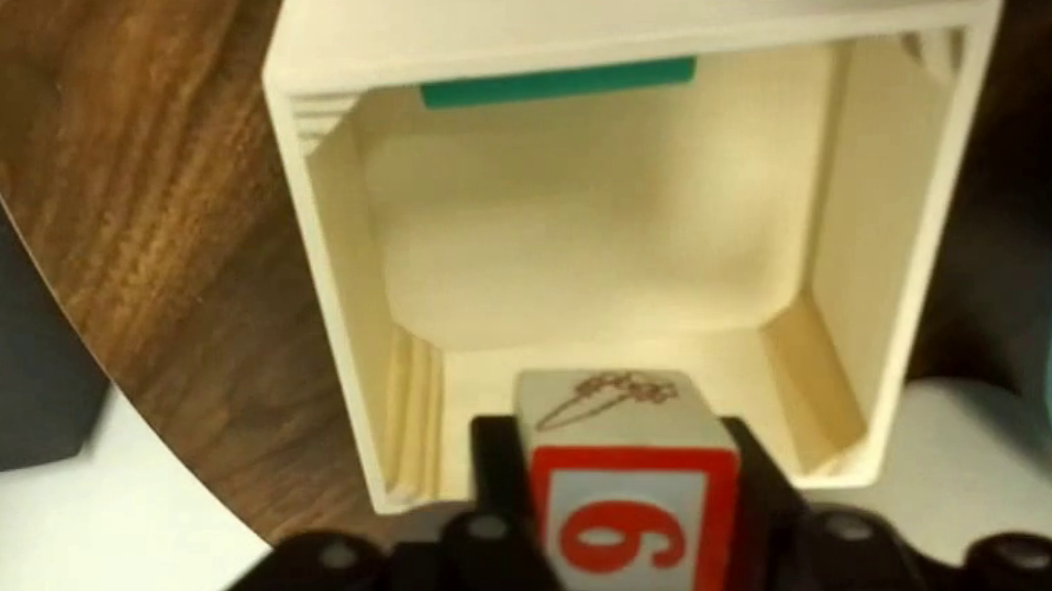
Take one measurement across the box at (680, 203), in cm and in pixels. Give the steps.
True span ≈ 13.3 cm
Opposite edges: (305, 249), (958, 170)
Span in the image = sqrt((958 - 305)^2 + (249 - 170)^2) = 658 px
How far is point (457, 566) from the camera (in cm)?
11.8
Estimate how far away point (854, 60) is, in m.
0.248
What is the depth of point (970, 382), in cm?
32.6
